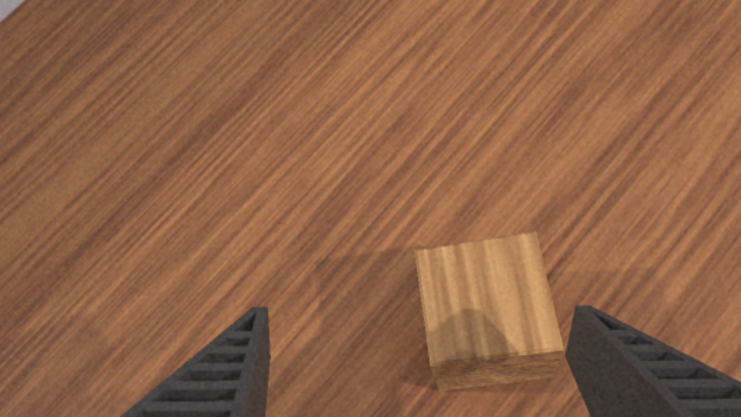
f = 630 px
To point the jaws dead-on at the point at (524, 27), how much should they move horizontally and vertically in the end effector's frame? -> Right by 5.7 cm, up by 4.9 cm.
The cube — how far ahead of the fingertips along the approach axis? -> 2.2 cm.
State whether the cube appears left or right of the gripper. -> Right.
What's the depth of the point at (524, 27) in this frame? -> 25.0 cm.
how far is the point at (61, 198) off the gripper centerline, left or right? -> Left by 13.5 cm.
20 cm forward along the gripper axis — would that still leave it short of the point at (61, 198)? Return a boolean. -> False
